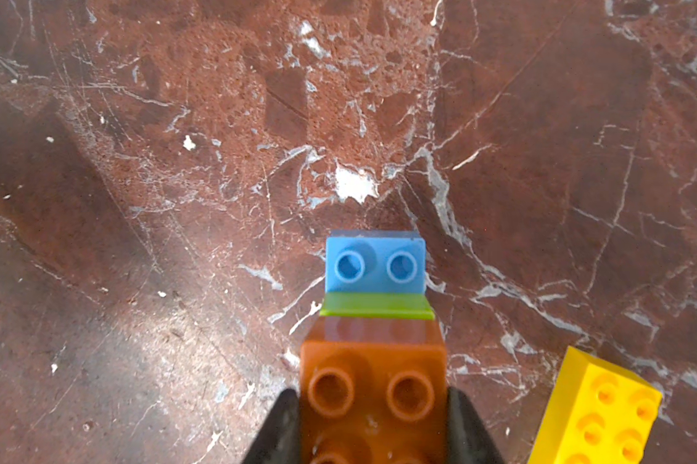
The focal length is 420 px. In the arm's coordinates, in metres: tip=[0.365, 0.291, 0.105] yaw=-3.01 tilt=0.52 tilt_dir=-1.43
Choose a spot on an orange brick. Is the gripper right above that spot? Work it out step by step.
Orange brick: at (372, 411)
Going straight down, the gripper lands at: (372, 407)
Offset right in the image ≈ 0.000 m
Offset up in the image ≈ 0.003 m
Image right, in the arm's axes = (cos(yaw), sin(yaw)) = (cos(-3.01), sin(-3.01)) = (-0.991, -0.131)
Image up, in the arm's axes = (-sin(yaw), cos(yaw)) = (0.131, -0.991)
Move = offset right × image right + offset up × image up = 0.000 × (-0.991, -0.131) + 0.003 × (0.131, -0.991) = (0.000, -0.003) m
New position = tip + move = (0.365, 0.291) + (0.000, -0.003) = (0.365, 0.288) m
Distance to move = √(0.000² + (-0.003)²) = 0.003 m
Lined up (within 0.02 m)? 0.003 < 0.02, so yes
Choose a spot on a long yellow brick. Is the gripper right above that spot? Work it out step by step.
Long yellow brick: at (591, 439)
Going straight down, the gripper lands at: (372, 407)
Offset right in the image ≈ 0.088 m
Offset up in the image ≈ -0.046 m
Image right, in the arm's axes = (cos(yaw), sin(yaw)) = (cos(-3.01), sin(-3.01)) = (-0.991, -0.131)
Image up, in the arm's axes = (-sin(yaw), cos(yaw)) = (0.131, -0.991)
Move = offset right × image right + offset up × image up = 0.088 × (-0.991, -0.131) + (-0.046) × (0.131, -0.991) = (-0.093, 0.034) m
New position = tip + move = (0.365, 0.291) + (-0.093, 0.034) = (0.272, 0.325) m
Distance to move = √((-0.093)² + 0.034²) = 0.099 m
Lined up (within 0.02 m)? 0.099 ≥ 0.02, so no
